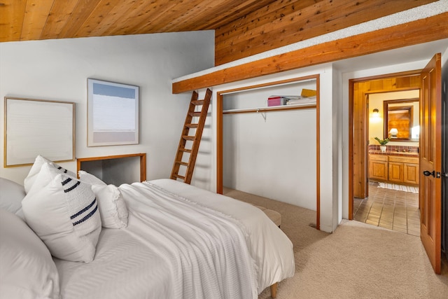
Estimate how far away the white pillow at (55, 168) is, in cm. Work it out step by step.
Edge pixels: (24, 190), (75, 173)
True size ≈ 33.7 cm
Apparent size = sqrt((75 - 24)^2 + (190 - 173)^2) = 54 px
Focal length ≈ 240 px
Distance = focal length * true size / apparent size = 240 * 33.7 / 54 = 149.8 cm
